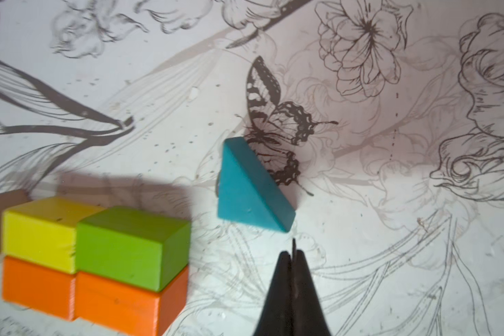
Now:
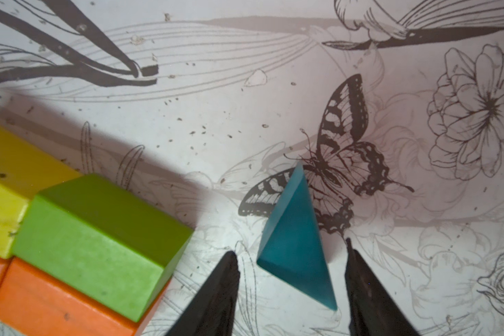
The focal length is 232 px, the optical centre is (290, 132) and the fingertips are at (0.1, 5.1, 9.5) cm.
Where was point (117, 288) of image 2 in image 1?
[138, 269]
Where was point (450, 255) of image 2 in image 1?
[394, 163]
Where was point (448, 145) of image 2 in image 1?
[348, 74]
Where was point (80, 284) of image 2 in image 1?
[118, 275]
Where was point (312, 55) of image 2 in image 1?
[222, 60]
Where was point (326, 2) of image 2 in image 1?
[217, 20]
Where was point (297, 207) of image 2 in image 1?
[229, 165]
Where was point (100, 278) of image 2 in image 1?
[127, 266]
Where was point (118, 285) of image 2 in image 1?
[139, 267]
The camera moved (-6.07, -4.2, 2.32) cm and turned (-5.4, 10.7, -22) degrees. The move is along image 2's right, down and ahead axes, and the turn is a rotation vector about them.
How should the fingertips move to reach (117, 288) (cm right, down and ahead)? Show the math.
Match in image 1: (138, 269)
Lens distortion: small
Corrected for the turn = (138, 269) rotated by (5.4, -10.7, 22) degrees = (31, 180)
Disparity in y = 180 - 288 = -108 px
Pixels from centre = 180 - 132 = 48 px
Depth = (focal length * move down - pixels from centre * move ahead) / disparity = (232 * (-4.2) - 48 * 2.32) / (-108) = (-974.4 - 111.36) / (-108) = -1085.76 / (-108) = 10.1 cm
Right of the camera ~ -7.6 cm
Down from the camera ~ 6.4 cm
From the fingertips = (right, down, depth) - fingertips = (-7.6, 6.4, 10.1) - (0.1, 5.1, 9.5) = (-7.7, 1.3, 0.6) cm
Between the fingers? no
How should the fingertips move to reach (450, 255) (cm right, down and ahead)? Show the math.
Match in image 1: (394, 163)
Lens distortion: small
Corrected for the turn = (394, 163) rotated by (5.4, -10.7, 22) degrees = (332, 166)
Disparity in x = 332 - 450 = -118 px
Pixels from centre = 332 - 290 = 42 px
Depth = (focal length * move right - pixels from centre * move ahead) / disparity = (232 * (-6.07) - 42 * 2.32) / (-118) = (-1408.24 - 97.44) / (-118) = -1505.68 / (-118) = 12.8 cm
Right of the camera ~ 8.8 cm
Down from the camera ~ 6.3 cm
From the fingertips = (right, down, depth) - fingertips = (8.8, 6.3, 12.8) - (0.1, 5.1, 9.5) = (8.7, 1.2, 3.3) cm
Between the fingers? no
